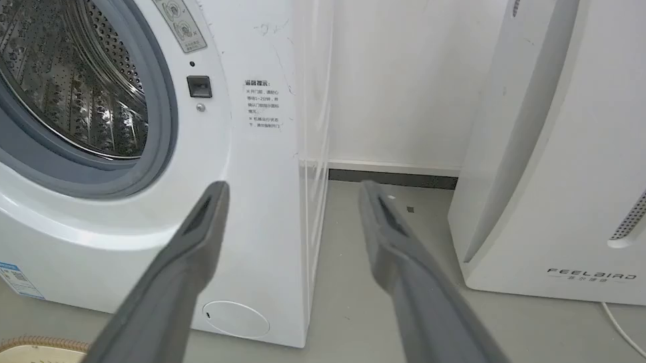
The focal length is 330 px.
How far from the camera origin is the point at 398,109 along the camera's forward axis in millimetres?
825

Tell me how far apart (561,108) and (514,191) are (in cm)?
14.9

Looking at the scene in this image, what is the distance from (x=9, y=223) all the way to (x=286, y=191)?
1.522ft

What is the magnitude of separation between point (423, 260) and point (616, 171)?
54.1 centimetres

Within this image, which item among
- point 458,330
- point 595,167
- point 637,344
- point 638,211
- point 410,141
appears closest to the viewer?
point 458,330

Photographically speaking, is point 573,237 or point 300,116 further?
point 573,237

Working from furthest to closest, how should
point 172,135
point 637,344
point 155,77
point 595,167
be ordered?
point 637,344 → point 595,167 → point 172,135 → point 155,77

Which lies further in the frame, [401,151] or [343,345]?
[401,151]

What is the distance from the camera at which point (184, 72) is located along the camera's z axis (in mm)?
303

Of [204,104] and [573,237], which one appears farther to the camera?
[573,237]

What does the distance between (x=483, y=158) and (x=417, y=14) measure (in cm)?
33.3

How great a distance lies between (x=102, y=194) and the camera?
0.417m

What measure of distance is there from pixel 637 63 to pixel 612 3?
7.9cm

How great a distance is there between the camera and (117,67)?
0.611 m

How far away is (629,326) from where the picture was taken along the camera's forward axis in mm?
642

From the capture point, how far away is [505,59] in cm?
53.4

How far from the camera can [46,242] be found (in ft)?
1.549

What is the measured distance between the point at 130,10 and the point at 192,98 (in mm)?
93

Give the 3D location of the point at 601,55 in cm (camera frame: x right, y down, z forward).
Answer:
(32.0, -14.6, 39.5)

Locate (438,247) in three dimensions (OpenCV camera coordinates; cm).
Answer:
(26.2, 15.1, 78.3)

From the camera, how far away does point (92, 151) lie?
1.610 ft

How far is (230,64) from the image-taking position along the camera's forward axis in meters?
0.274

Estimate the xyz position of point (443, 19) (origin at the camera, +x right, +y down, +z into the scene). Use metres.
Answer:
(0.250, -0.340, 0.699)
